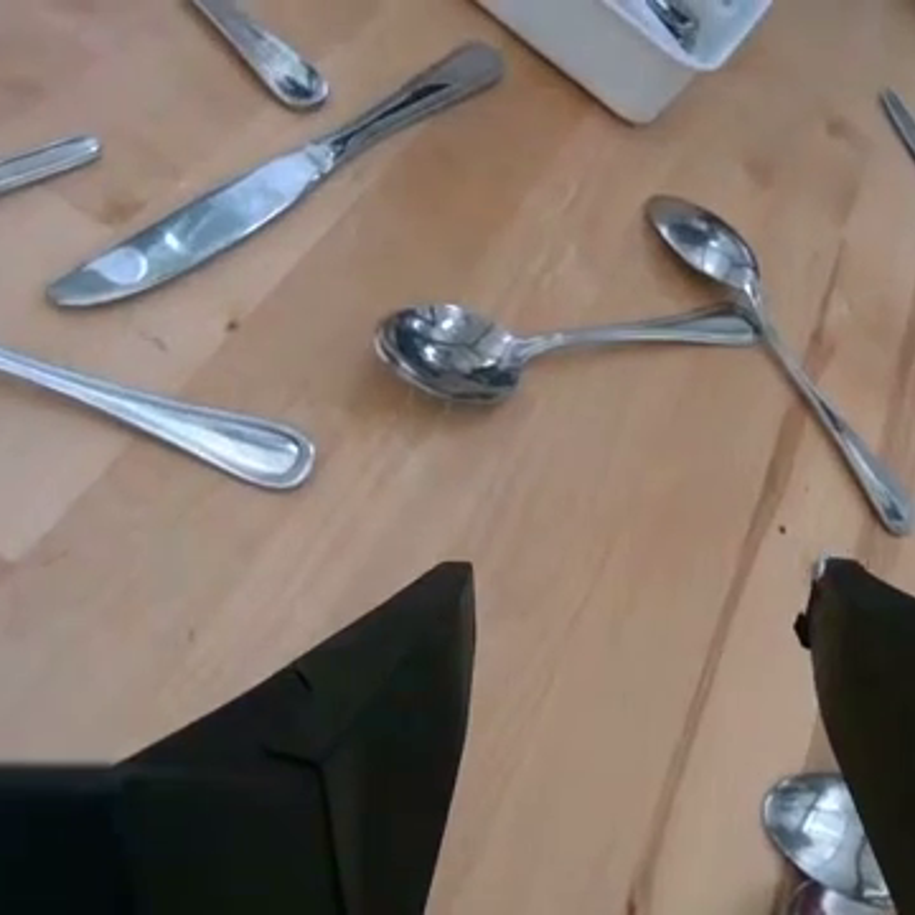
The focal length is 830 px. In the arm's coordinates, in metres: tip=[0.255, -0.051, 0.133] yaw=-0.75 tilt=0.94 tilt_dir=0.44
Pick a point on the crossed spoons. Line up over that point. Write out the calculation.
Crossed spoons: at (682, 331)
Spot straight below the gripper: (367, 761)
Gap right in the picture: about 0.107 m
Gap up in the picture: about 0.172 m
Picture right, in the arm's axes = (cos(yaw), sin(yaw)) = (cos(-0.75), sin(-0.75)) = (0.732, -0.682)
Picture up, in the arm's axes = (-sin(yaw), cos(yaw)) = (0.682, 0.732)
Move = gap right * picture right + gap up * picture up = 0.107 * (0.732, -0.682) + 0.172 * (0.682, 0.732) = (0.196, 0.053) m
Target = tip + move = (0.255, -0.051) + (0.196, 0.053) = (0.451, 0.002) m
Length of the move = sqrt(0.196^2 + 0.053^2) = 0.203 m
Lined up before the move (within 0.02 m)? 0.203 >= 0.02, so no
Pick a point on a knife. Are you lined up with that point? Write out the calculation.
Knife: at (273, 189)
Spot straight below the gripper: (367, 761)
Gap right in the picture: about -0.055 m
Gap up in the picture: about 0.182 m
Picture right, in the arm's axes = (cos(yaw), sin(yaw)) = (cos(-0.75), sin(-0.75)) = (0.732, -0.682)
Picture up, in the arm's axes = (-sin(yaw), cos(yaw)) = (0.682, 0.732)
Move = gap right * picture right + gap up * picture up = -0.055 * (0.732, -0.682) + 0.182 * (0.682, 0.732) = (0.084, 0.171) m
Target = tip + move = (0.255, -0.051) + (0.084, 0.171) = (0.339, 0.120) m
Length of the move = sqrt(0.084^2 + 0.171^2) = 0.191 m
Lined up (within 0.02 m)? 0.191 >= 0.02, so no
